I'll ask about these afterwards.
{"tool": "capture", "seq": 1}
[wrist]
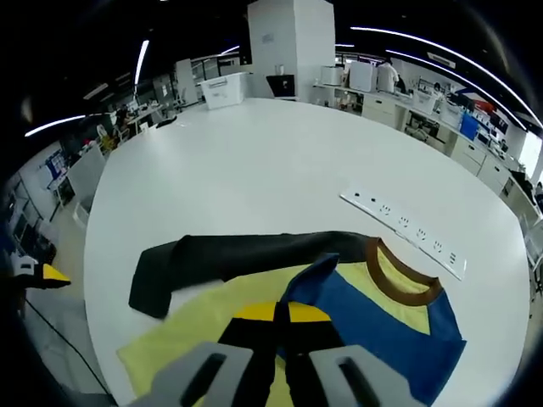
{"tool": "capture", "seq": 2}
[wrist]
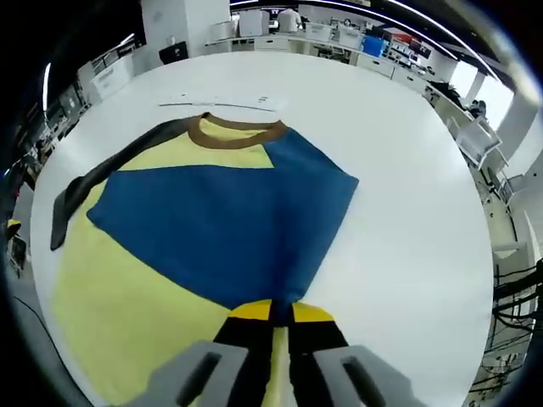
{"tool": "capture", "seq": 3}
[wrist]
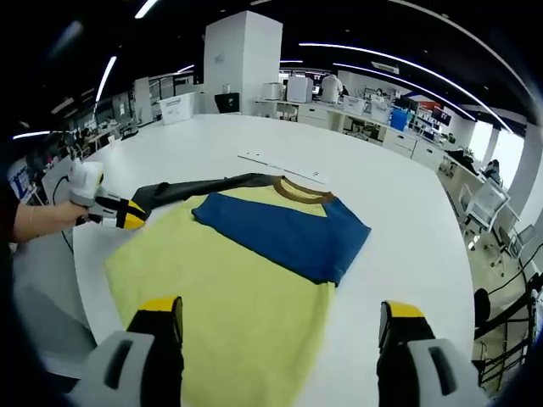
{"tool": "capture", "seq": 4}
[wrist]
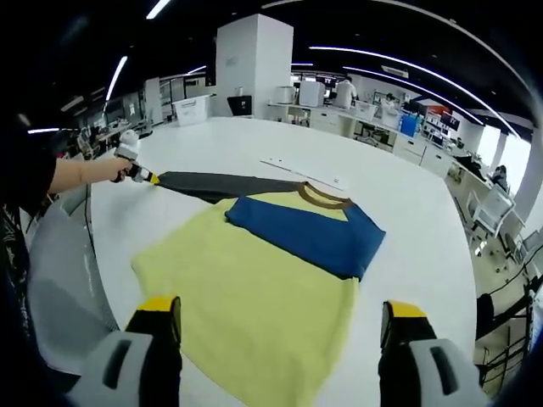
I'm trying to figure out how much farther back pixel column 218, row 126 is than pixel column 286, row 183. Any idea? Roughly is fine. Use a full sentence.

Compared with pixel column 286, row 183, pixel column 218, row 126 is farther from the lens by 556 mm.

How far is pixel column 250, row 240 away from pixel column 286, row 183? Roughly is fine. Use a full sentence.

The Euclidean distance from pixel column 250, row 240 to pixel column 286, row 183 measures 209 mm.

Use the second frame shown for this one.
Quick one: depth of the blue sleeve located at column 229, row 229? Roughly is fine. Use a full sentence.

The blue sleeve located at column 229, row 229 sits 141 mm from the camera.

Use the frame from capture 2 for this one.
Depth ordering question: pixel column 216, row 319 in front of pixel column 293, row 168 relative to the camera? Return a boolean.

true

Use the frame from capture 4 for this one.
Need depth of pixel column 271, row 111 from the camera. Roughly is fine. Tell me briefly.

Pixel column 271, row 111 is at a depth of 2700 mm.

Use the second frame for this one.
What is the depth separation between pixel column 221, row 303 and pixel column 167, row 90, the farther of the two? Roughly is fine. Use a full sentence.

The range offset of pixel column 167, row 90 beyond pixel column 221, row 303 is 215 mm.

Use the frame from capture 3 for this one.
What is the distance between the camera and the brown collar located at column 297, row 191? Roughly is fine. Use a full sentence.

Along the camera's viewing axis, the brown collar located at column 297, row 191 is 389 mm out.

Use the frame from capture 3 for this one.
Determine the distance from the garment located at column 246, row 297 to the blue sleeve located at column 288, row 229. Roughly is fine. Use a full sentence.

The straight-line distance between the garment located at column 246, row 297 and the blue sleeve located at column 288, row 229 is 133 mm.

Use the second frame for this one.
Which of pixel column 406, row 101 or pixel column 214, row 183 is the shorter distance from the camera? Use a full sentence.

Of pixel column 406, row 101 and pixel column 214, row 183, nearest the camera position is pixel column 214, row 183.

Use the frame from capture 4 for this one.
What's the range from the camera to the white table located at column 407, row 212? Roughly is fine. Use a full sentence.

The z-distance from the camera to the white table located at column 407, row 212 is 398 mm.

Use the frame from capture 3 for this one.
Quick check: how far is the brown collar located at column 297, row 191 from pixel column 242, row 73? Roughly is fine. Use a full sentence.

Between the brown collar located at column 297, row 191 and pixel column 242, row 73, the distance is 2722 mm.

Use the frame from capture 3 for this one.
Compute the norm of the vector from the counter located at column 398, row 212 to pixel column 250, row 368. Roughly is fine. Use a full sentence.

The direct distance between the counter located at column 398, row 212 and pixel column 250, row 368 works out to 427 mm.

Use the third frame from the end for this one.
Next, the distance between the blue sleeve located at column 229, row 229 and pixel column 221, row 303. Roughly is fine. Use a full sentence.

Taking depth into account, the blue sleeve located at column 229, row 229 and pixel column 221, row 303 are 59 mm apart.

